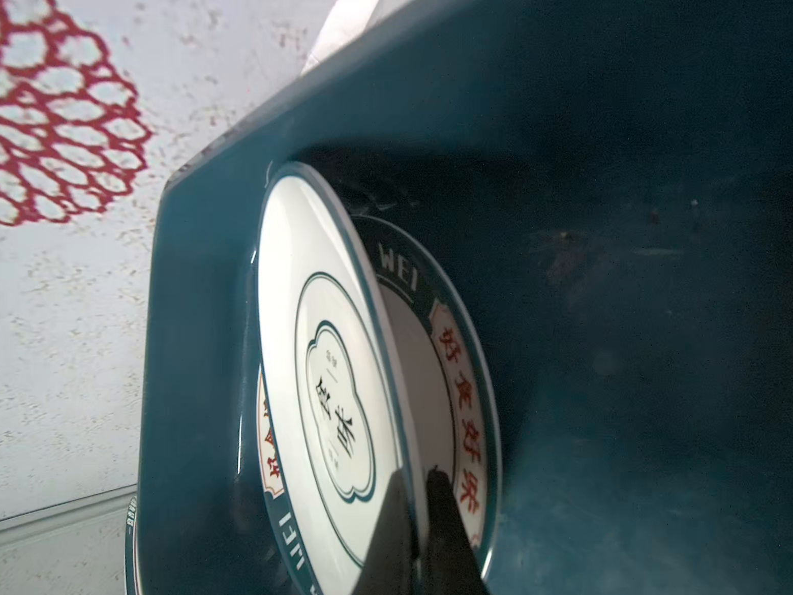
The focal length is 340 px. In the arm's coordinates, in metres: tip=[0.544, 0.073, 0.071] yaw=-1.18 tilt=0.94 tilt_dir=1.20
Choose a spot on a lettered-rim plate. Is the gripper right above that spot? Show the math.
Lettered-rim plate: pixel (458, 369)
Spot straight below the gripper: (470, 467)
Error right in the image ≈ -0.002 m
Error up in the image ≈ 0.029 m
Image right, in the arm's axes = (cos(yaw), sin(yaw)) = (cos(-1.18), sin(-1.18)) = (0.381, -0.925)
Image up, in the arm's axes = (-sin(yaw), cos(yaw)) = (0.925, 0.381)
Move = error right · image right + error up · image up = -0.002 · (0.381, -0.925) + 0.029 · (0.925, 0.381) = (0.026, 0.013) m
New position = tip + move = (0.544, 0.073) + (0.026, 0.013) = (0.570, 0.086) m
Length of the move = √(0.026² + 0.013²) = 0.029 m
Lined up (within 0.02 m)? 0.029 ≥ 0.02, so no
